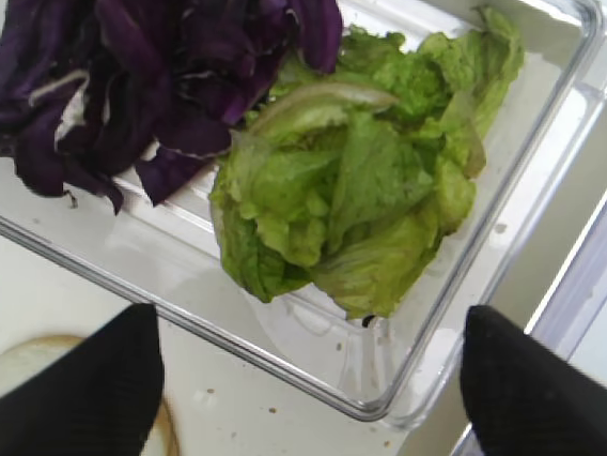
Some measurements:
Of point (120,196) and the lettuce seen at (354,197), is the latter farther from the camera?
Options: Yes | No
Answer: No
